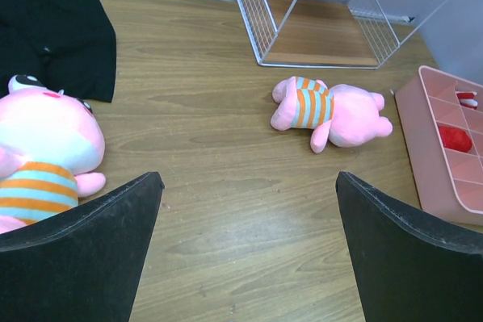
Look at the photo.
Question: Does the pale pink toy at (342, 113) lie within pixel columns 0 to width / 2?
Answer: No

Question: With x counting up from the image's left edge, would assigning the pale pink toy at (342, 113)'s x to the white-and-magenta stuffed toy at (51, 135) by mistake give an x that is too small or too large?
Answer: Too large

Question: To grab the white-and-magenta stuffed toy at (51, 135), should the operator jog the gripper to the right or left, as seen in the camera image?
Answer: Left

